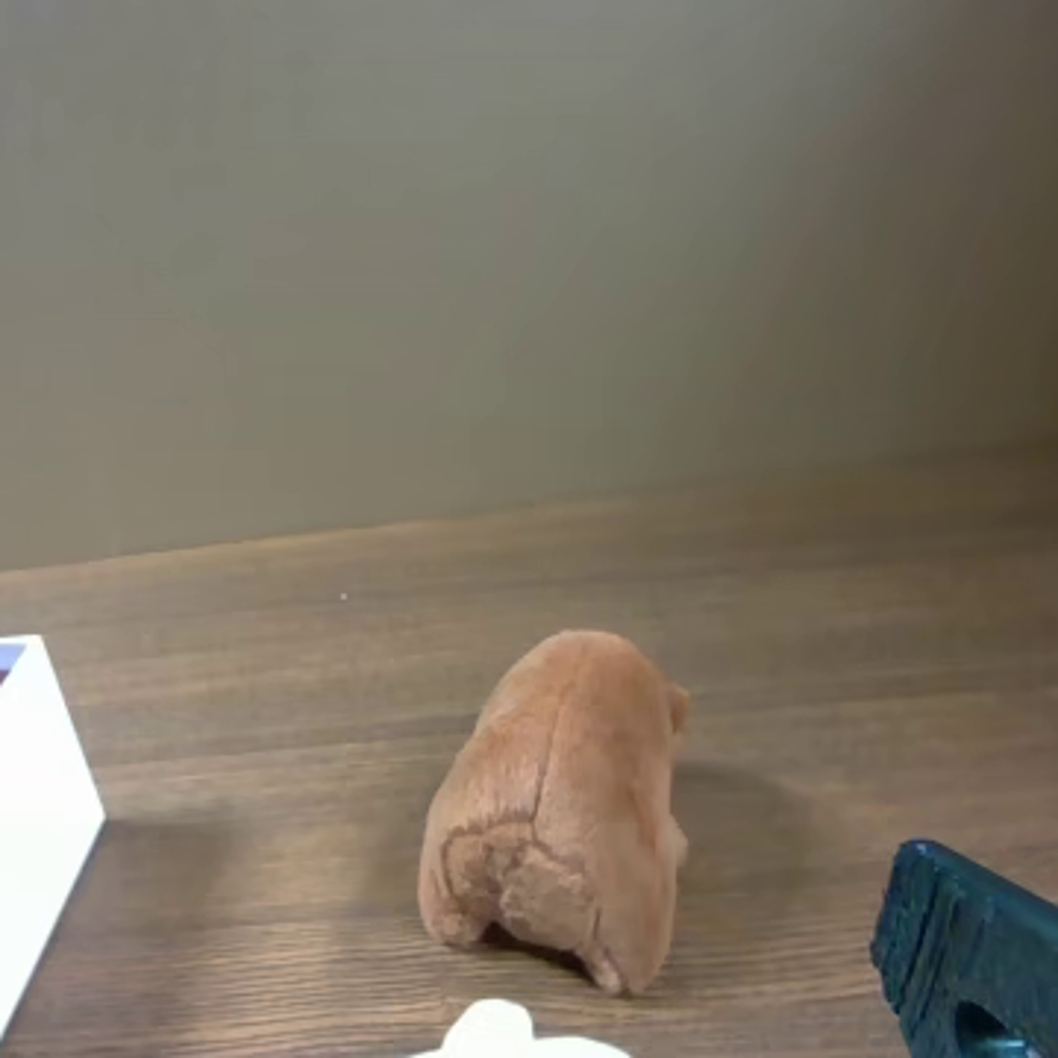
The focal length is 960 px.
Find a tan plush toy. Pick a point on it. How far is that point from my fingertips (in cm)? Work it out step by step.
Where the fingertips would meet: at (429, 876), depth ~ 9.5 cm
Tan plush toy: at (553, 847), depth ~ 27.5 cm
Forward = object depth - fingertip depth = 27.5 - 9.5 = 18.0 cm
Right of the fingertips ~ 3.5 cm
Down from the fingertips ~ 5.8 cm
Total distance = sqrt(forward**2 + right**2 + down**2) = sqrt(18.0**2 + 3.5**2 + 5.8**2) = 19.2 cm
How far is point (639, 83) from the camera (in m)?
0.521
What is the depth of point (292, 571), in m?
0.591
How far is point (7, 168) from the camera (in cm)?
53.6
